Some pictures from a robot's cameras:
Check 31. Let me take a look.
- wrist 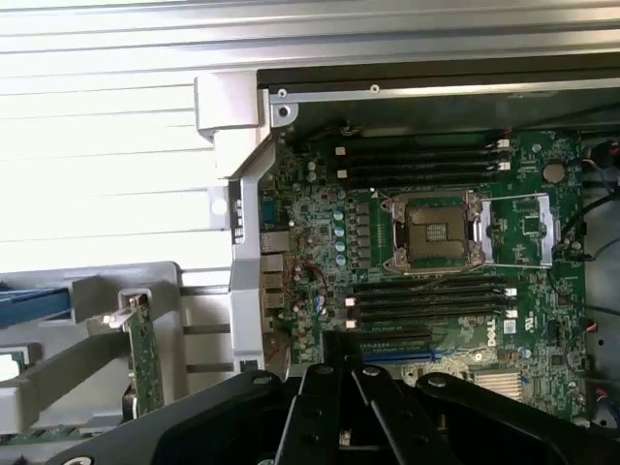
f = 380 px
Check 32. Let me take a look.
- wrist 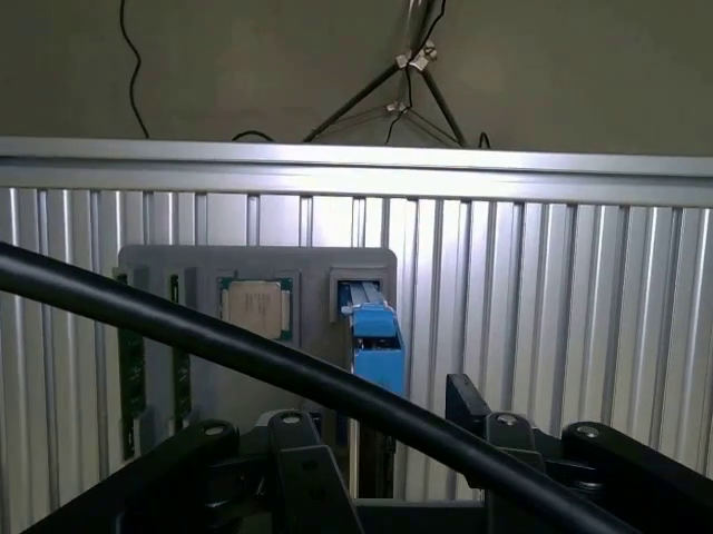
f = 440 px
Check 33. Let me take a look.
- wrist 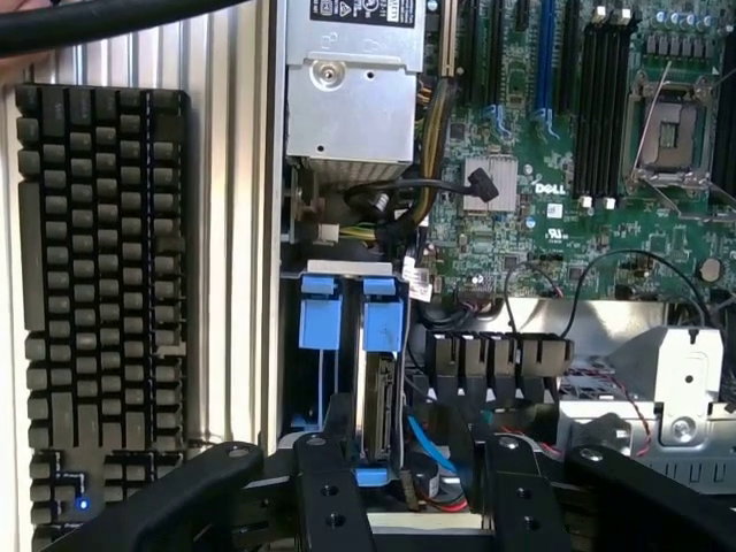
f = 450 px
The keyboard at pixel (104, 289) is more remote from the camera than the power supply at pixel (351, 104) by 0.130 m.
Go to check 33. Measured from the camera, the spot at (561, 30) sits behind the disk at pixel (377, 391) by 0.117 m.
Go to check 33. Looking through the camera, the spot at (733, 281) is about 0.402 m away.
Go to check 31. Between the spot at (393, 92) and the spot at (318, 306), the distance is 0.216 m.
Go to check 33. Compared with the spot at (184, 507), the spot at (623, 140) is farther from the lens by 0.294 m.
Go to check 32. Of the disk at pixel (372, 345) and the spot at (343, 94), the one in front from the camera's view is the disk at pixel (372, 345).
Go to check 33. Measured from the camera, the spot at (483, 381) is 0.313 m away.
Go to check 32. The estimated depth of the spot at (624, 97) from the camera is 1.153 m.
